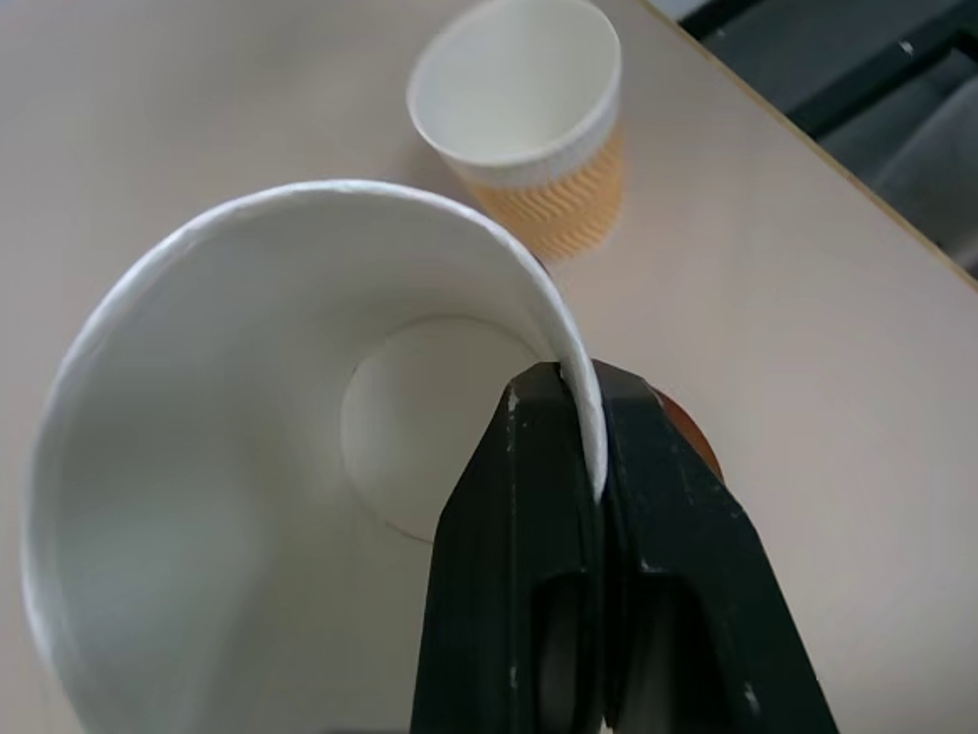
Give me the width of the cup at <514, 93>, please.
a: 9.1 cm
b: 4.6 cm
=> a
